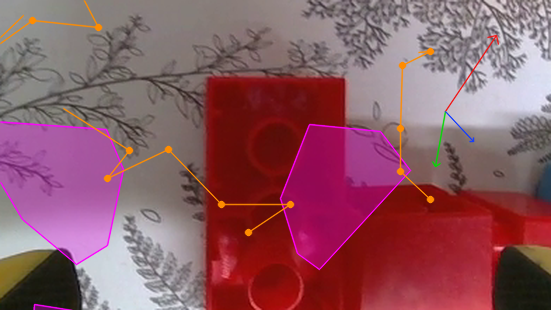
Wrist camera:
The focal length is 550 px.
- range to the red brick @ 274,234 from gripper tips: 31 mm
